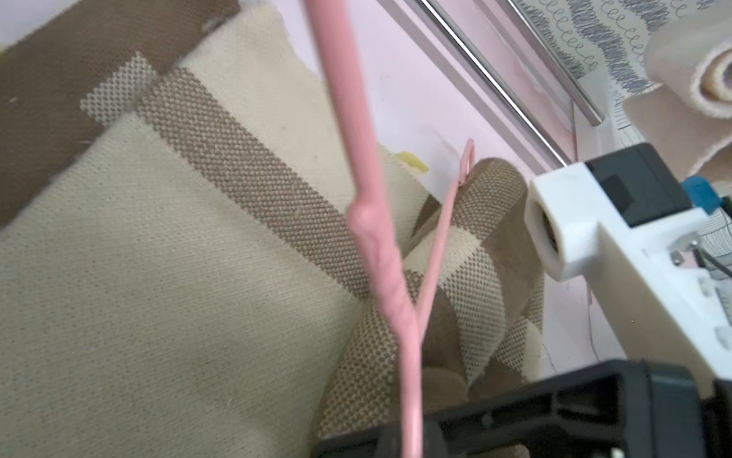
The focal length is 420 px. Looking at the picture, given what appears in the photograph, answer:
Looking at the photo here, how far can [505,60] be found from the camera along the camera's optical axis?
441mm

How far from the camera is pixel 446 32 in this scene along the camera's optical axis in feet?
0.95

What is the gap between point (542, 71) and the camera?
50.7cm

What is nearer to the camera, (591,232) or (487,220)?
(591,232)

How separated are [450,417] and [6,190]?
0.14 meters

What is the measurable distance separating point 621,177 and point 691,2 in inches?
19.11

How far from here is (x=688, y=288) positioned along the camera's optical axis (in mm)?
116

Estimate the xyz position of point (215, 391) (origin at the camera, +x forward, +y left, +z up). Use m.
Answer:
(0.151, 0.049, -0.051)

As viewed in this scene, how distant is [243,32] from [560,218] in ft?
0.51

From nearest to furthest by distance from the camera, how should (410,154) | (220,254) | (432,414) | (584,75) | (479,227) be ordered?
(432,414)
(220,254)
(479,227)
(410,154)
(584,75)

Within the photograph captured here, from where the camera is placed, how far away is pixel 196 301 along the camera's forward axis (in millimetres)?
154

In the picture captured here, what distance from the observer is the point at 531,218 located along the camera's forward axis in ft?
0.53

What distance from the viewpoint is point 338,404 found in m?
0.15

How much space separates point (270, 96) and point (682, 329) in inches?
7.08

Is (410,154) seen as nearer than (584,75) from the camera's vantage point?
Yes

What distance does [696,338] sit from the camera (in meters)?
0.11

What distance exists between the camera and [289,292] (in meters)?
0.17

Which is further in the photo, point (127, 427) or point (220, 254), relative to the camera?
point (220, 254)

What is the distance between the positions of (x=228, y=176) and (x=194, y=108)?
28mm

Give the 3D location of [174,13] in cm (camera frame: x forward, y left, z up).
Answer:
(17.8, 7.6, 8.2)

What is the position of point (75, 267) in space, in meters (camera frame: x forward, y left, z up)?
(0.138, 0.086, -0.010)

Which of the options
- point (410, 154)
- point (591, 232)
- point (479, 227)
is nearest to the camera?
point (591, 232)
